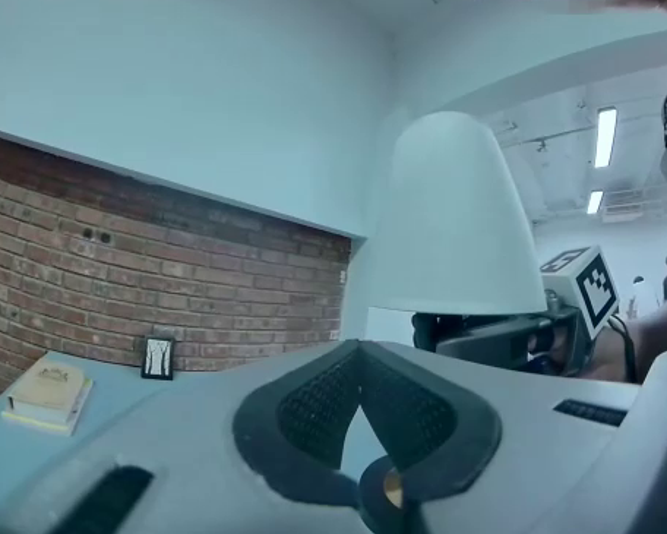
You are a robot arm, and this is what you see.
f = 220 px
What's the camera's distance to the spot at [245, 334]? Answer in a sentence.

The camera is separated from the spot at [245, 334] by 35.8 inches.

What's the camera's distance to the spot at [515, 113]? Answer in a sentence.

The camera is separated from the spot at [515, 113] by 62.8 inches.

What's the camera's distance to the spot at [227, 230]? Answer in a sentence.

The camera is separated from the spot at [227, 230] by 33.7 inches.

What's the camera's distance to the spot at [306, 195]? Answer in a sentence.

The camera is separated from the spot at [306, 195] by 35.4 inches.

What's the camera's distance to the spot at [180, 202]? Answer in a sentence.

The camera is separated from the spot at [180, 202] by 29.4 inches.

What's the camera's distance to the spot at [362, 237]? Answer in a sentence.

The camera is separated from the spot at [362, 237] by 43.9 inches.

